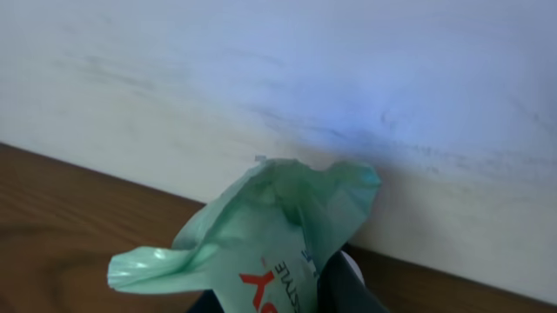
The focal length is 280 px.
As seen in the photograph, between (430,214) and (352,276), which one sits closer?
(352,276)

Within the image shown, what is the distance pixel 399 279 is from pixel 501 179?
0.14m

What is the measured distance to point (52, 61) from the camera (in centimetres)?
20.3

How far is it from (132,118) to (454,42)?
0.716 feet

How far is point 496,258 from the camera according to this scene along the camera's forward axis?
21.6cm

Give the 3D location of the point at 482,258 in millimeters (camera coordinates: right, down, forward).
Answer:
(164, 82, 221)

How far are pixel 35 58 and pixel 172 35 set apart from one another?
129 mm

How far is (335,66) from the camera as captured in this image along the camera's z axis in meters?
0.14

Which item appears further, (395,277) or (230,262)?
(395,277)

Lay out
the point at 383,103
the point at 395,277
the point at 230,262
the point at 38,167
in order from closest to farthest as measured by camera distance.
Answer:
the point at 230,262 < the point at 383,103 < the point at 395,277 < the point at 38,167

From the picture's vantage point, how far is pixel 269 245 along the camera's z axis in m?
0.07

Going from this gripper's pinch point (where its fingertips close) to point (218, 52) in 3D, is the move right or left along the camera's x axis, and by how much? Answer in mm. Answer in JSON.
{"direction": "left", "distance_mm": 33}

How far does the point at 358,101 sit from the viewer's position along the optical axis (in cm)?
15.6

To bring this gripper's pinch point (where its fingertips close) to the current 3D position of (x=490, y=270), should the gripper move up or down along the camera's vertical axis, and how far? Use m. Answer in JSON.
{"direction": "down", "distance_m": 0.060}

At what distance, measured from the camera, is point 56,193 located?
0.976ft

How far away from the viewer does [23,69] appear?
0.721ft

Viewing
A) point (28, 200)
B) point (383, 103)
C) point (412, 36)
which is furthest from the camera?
point (28, 200)

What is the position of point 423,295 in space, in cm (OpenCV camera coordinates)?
(13.5, 12.9, 25.7)

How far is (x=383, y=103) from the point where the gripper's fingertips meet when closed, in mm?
103

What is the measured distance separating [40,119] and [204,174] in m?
0.17

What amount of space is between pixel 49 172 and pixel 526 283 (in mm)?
472

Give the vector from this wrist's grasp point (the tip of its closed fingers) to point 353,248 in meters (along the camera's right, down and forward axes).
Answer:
(0.078, 0.058, 0.186)

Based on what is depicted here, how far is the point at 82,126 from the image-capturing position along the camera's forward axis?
253 millimetres

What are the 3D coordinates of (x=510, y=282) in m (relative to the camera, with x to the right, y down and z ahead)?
(0.194, 0.105, 0.231)

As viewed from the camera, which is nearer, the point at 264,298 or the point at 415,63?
the point at 264,298

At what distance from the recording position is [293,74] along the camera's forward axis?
155mm

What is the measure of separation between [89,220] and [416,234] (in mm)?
304
